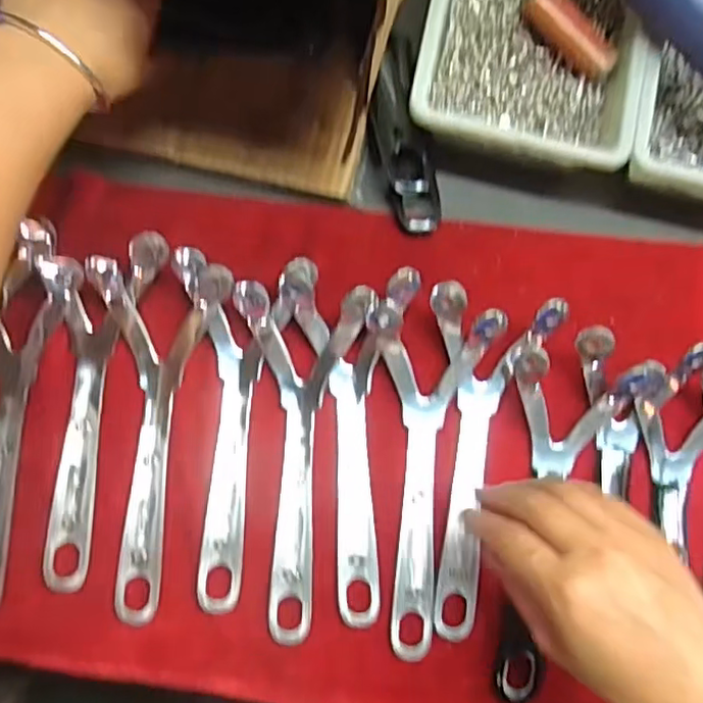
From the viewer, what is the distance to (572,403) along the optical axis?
42.3 centimetres

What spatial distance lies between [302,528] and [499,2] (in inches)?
14.75

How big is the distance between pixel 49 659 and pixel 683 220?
0.54 metres

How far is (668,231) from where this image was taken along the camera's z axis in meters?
0.49

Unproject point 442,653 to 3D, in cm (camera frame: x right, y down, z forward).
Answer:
(5.7, 19.3, 38.6)

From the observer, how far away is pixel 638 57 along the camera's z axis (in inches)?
17.40

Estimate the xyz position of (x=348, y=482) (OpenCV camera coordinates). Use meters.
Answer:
(-0.003, 0.087, 0.409)

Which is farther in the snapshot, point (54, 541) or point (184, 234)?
point (184, 234)

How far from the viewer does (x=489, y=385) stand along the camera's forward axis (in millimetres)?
427

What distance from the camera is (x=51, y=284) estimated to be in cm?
40.4

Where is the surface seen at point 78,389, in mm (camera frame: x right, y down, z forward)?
(-178, 26, 407)

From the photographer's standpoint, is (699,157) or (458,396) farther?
(699,157)

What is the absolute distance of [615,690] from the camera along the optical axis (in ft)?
0.88

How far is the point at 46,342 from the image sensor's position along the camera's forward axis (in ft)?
1.34

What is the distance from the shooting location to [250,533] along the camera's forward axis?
0.39 metres

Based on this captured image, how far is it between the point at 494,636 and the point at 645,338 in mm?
228

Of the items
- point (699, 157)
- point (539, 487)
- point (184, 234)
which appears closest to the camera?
point (539, 487)

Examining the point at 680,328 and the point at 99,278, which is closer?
the point at 99,278

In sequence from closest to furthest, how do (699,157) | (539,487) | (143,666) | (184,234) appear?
(539,487)
(143,666)
(184,234)
(699,157)

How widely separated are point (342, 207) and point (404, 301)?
8.8 cm

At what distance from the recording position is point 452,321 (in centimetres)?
43.0

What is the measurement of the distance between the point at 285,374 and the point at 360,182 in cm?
14.6

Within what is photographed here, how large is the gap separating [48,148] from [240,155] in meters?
0.17
